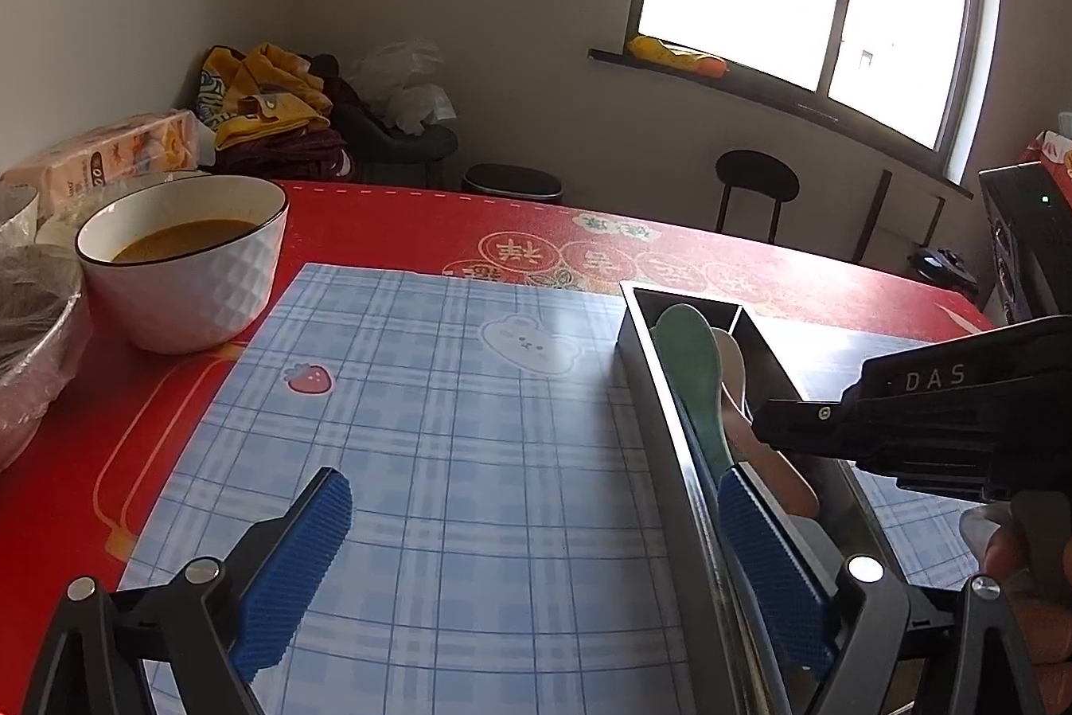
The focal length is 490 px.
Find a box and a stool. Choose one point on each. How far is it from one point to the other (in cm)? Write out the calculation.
Box: pixel (161, 142), depth ≈ 43.4 cm
Stool: pixel (497, 181), depth ≈ 106.7 cm
Gap in the image plane ≈ 38.5 cm
Depth gap = 106.7 − 43.4 = 63.3 cm
Straight-line distance = √(gap in the image plane² + depth gap²) = √(38.5² + 63.3²) = 74.1 cm
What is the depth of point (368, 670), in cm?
13.1
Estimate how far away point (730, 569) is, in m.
0.144
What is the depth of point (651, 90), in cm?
111.8
